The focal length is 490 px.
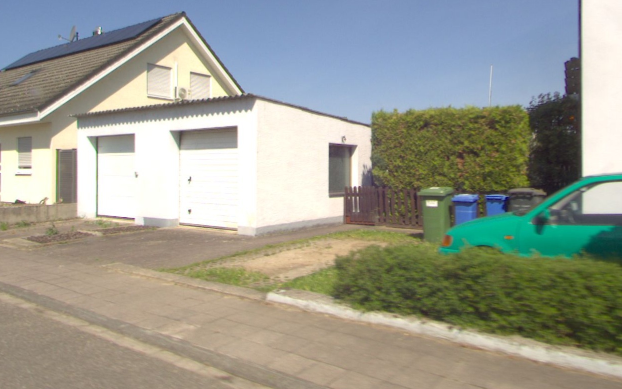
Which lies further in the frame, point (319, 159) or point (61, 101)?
point (61, 101)

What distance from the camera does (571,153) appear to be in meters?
12.2

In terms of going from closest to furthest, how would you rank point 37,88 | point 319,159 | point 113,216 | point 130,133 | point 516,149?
point 516,149 < point 319,159 < point 130,133 < point 113,216 < point 37,88

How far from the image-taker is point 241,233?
10731mm

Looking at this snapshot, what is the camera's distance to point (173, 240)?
33.6ft

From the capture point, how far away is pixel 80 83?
665 inches

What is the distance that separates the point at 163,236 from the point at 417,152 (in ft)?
19.7

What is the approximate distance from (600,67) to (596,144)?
1376 millimetres

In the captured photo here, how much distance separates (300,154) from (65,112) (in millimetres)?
9880

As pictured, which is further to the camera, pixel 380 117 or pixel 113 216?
pixel 113 216

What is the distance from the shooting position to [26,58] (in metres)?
26.4

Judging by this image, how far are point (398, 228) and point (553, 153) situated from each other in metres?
4.53

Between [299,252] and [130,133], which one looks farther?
[130,133]

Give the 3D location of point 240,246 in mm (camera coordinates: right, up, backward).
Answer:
(-1300, -926, -9384)

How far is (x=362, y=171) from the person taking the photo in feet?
45.2

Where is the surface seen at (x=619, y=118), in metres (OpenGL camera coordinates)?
(5.61, 1.32, -8.56)

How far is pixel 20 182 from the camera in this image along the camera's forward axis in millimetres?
18218

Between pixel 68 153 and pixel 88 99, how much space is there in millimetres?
2166

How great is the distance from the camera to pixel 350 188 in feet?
42.5

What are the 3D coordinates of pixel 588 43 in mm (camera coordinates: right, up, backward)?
(5206, 2717, -8800)

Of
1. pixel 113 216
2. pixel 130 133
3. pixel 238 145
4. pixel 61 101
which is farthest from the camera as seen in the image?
pixel 61 101

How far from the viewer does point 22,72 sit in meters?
23.5

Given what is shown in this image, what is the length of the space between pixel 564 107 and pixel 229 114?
8800 millimetres
